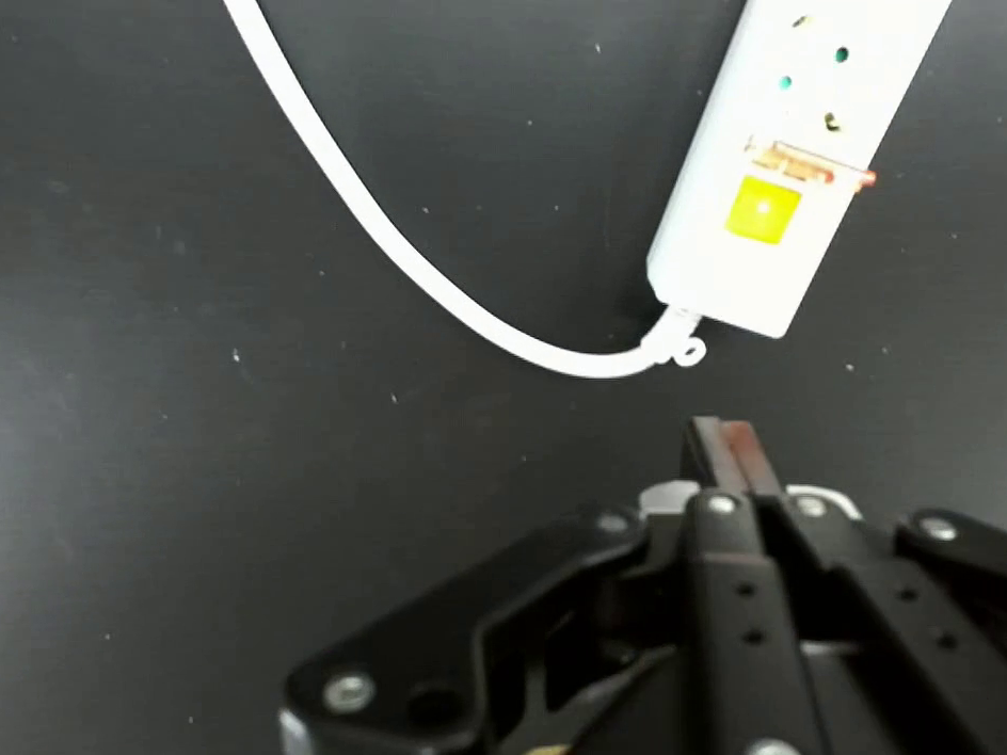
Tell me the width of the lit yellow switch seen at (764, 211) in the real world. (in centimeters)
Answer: ~2.0 centimeters.
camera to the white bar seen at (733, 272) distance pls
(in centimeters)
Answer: ~27.1 centimeters.
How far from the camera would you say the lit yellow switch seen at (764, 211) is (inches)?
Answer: ~10.3 inches.
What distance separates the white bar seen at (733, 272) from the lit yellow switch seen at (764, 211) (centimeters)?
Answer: ~2.3 centimeters.
